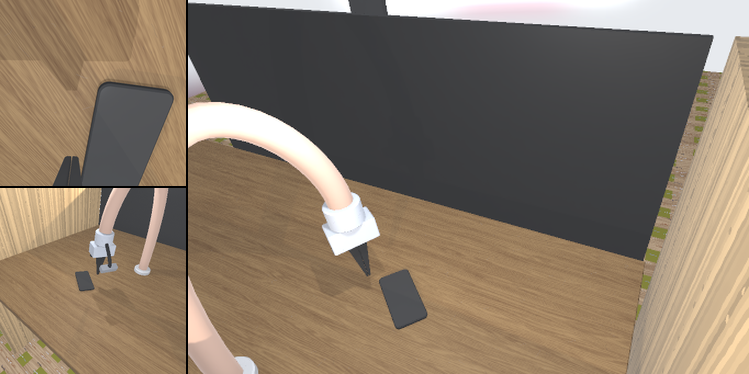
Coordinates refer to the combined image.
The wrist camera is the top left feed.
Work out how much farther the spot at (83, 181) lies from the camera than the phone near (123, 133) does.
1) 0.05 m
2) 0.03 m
2
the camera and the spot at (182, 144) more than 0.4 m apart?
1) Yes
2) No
2
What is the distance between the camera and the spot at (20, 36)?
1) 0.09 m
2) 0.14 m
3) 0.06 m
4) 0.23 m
2
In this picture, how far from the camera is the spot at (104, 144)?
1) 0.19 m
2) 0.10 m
1
